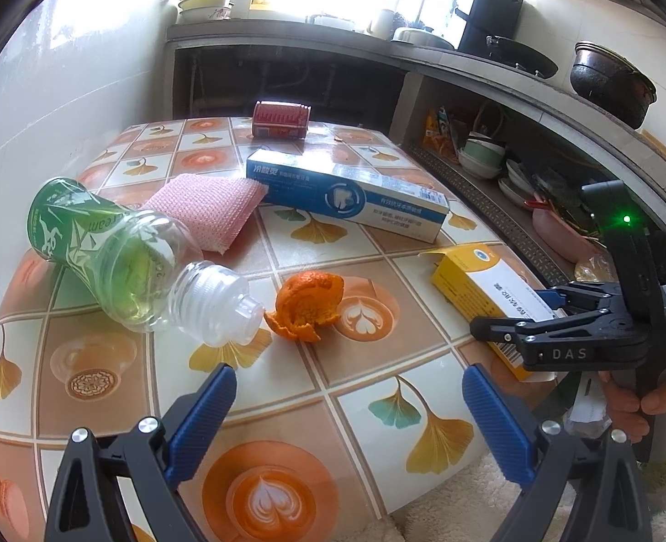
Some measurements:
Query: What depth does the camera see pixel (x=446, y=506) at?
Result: 12.7 centimeters
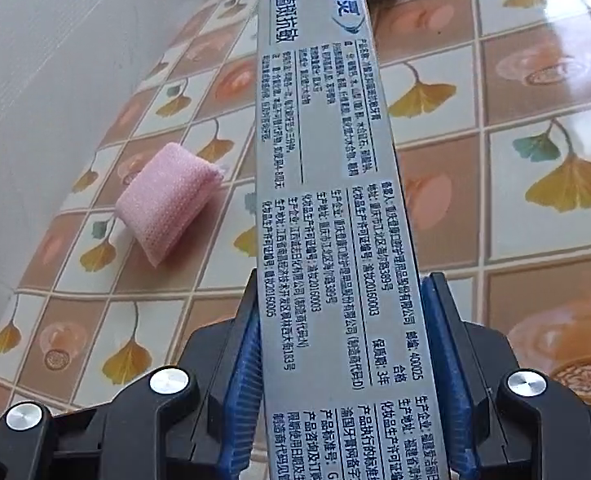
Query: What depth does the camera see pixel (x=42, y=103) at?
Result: 55.2 centimeters
